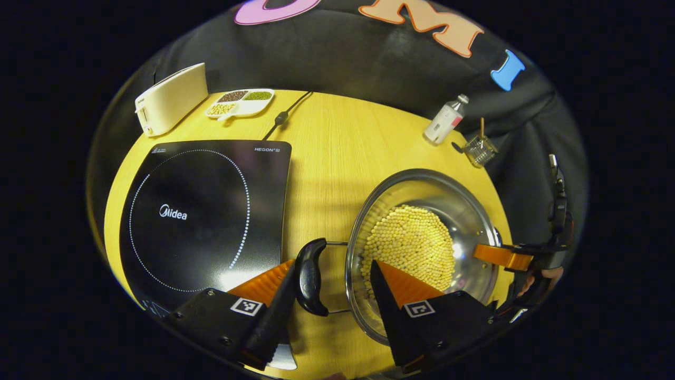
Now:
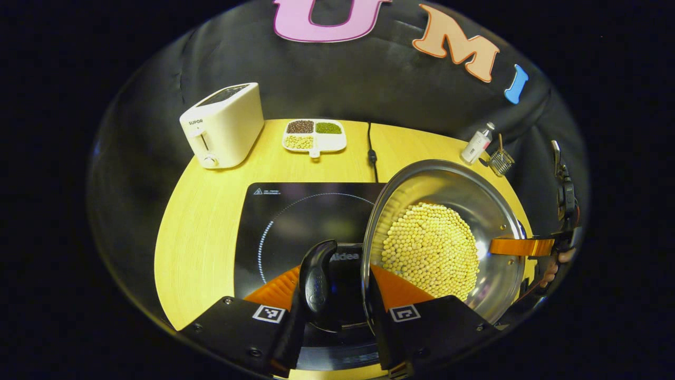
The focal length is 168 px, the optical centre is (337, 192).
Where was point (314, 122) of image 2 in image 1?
[248, 92]
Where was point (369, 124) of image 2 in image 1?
[309, 93]
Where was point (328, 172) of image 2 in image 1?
[231, 134]
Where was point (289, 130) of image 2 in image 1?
[220, 99]
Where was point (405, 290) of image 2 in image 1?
on the gripper
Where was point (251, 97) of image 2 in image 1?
[192, 76]
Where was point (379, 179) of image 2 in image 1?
[282, 144]
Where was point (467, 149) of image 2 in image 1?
[431, 125]
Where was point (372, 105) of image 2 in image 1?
[318, 75]
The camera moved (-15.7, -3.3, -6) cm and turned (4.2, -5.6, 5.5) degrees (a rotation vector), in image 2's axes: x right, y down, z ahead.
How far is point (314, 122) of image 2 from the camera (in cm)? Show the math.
Same point in image 1: (248, 92)
Lens distortion: too large to triangulate
Depth by eye ≈ 41.2 cm
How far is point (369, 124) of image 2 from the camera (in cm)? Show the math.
Same point in image 1: (309, 93)
Lens distortion: too large to triangulate
Depth by eye ≈ 45.7 cm
